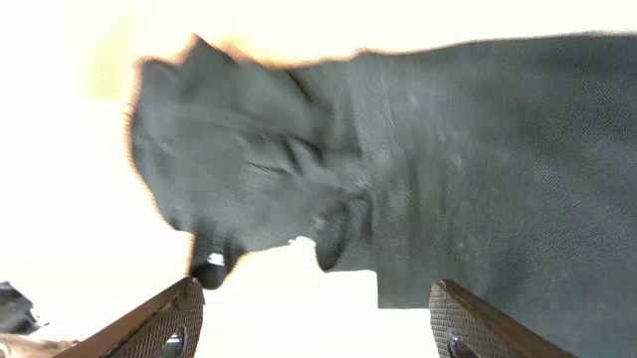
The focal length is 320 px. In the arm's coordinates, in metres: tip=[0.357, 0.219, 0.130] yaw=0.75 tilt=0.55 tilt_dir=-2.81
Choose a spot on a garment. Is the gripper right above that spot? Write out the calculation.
Garment: at (441, 159)
Spot straight below the gripper: (414, 198)
Gap right in the picture ≈ 0.012 m
Gap up in the picture ≈ 0.023 m
Picture right, in the arm's axes = (cos(yaw), sin(yaw)) = (cos(0.75), sin(0.75)) = (0.732, 0.682)
Picture up, in the arm's axes = (-sin(yaw), cos(yaw)) = (-0.682, 0.732)
Move = gap right · picture right + gap up · picture up = 0.012 · (0.732, 0.682) + 0.023 · (-0.682, 0.732) = (-0.007, 0.025) m
Target = tip + move = (0.357, 0.219) + (-0.007, 0.025) = (0.350, 0.244) m
Distance to move = √((-0.007)² + 0.025²) = 0.026 m
Lined up (within 0.02 m)? 0.026 ≥ 0.02, so no
